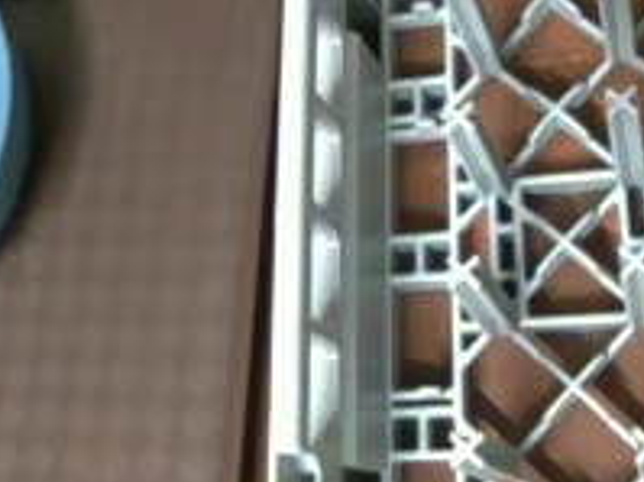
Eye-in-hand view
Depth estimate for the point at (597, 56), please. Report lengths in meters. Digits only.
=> 0.418
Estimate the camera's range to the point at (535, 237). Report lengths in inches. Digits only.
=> 15.9
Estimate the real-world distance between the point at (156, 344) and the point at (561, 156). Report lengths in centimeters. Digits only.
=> 18.7
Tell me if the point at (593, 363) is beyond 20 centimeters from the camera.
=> Yes
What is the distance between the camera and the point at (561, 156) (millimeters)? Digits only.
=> 409
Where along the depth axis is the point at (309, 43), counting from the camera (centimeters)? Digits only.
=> 36.2
